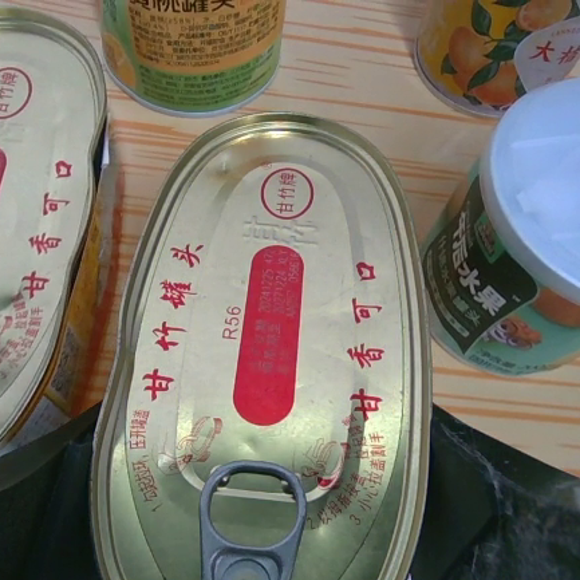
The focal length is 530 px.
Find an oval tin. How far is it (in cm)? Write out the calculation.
Pixel: (273, 334)
Opposite edges: (112, 373), (428, 386)
Apparent size = √((428 - 112)² + (386 - 373)²) = 316 px
Actual size ≈ 6.7 cm
Depth = focal length × actual size / apparent size = 530 × 6.7 / 316 = 11.2 cm
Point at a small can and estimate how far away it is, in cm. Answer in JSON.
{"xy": [188, 56], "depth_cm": 17.9}
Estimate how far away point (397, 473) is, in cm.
10.5
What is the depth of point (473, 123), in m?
0.219
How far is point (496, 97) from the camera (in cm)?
21.0
